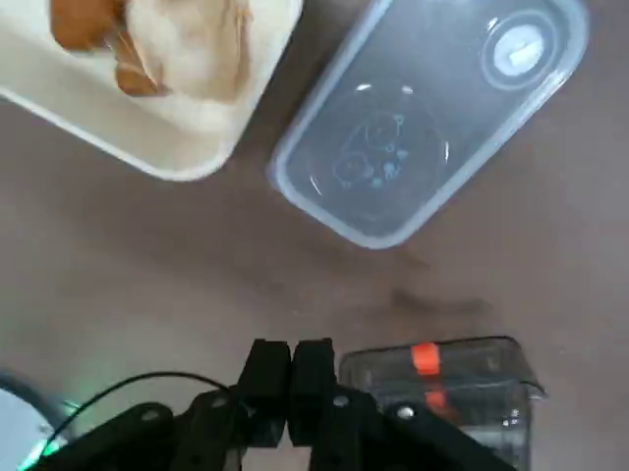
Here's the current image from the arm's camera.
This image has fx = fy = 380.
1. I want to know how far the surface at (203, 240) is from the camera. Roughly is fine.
31 centimetres
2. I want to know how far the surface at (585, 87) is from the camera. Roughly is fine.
22 centimetres
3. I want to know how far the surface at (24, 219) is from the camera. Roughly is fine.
32 centimetres
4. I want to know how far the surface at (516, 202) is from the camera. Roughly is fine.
26 centimetres
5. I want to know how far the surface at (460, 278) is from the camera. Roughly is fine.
30 centimetres
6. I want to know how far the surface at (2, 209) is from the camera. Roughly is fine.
31 centimetres
